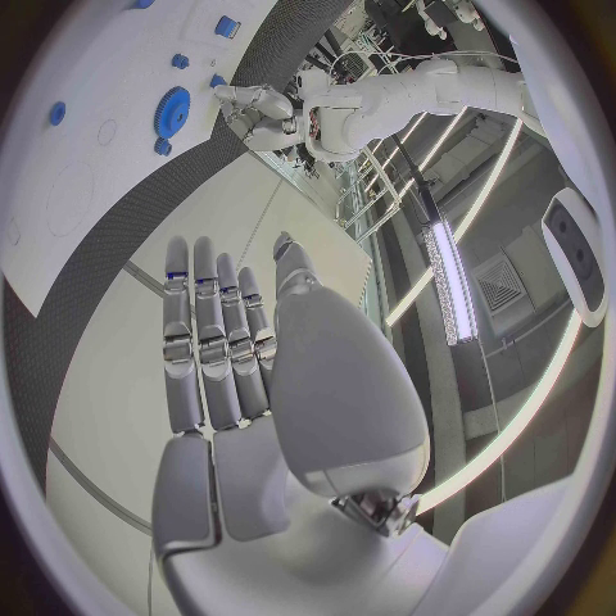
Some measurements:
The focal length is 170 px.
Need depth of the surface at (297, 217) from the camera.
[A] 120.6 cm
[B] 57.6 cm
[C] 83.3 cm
[A] 120.6 cm
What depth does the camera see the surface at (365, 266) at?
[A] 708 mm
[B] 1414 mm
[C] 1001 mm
[B] 1414 mm
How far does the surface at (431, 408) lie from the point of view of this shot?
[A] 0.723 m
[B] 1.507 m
[B] 1.507 m
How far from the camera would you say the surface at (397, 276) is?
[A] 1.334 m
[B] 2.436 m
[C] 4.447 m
[B] 2.436 m
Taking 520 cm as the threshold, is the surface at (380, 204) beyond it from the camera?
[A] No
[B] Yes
[A] No
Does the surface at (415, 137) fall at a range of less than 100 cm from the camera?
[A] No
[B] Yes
[A] No
